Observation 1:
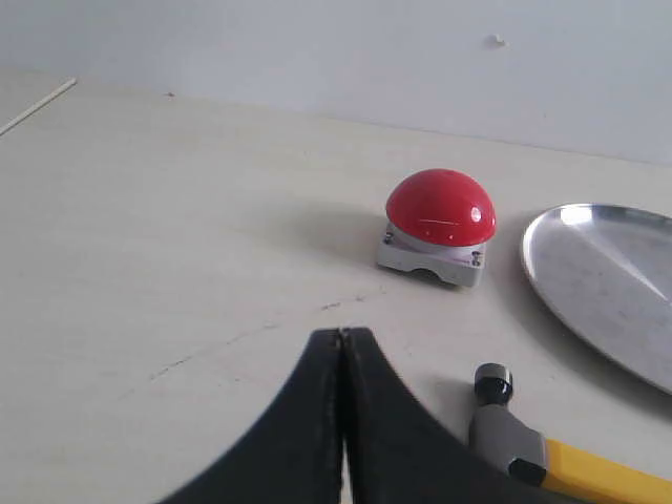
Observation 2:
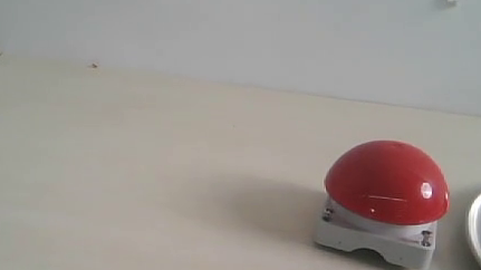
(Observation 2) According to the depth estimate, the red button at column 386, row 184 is 40 cm from the camera.
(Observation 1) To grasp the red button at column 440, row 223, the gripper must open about 9 cm.
